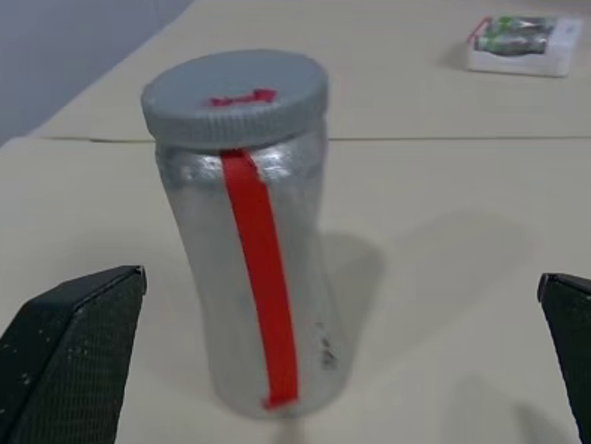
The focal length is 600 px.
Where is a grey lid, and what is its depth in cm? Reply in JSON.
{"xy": [239, 99], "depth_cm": 14.7}
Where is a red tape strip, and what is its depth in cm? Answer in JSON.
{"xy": [246, 189], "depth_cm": 14.9}
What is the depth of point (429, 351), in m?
0.211
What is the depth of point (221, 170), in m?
0.147
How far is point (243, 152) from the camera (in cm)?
14.6
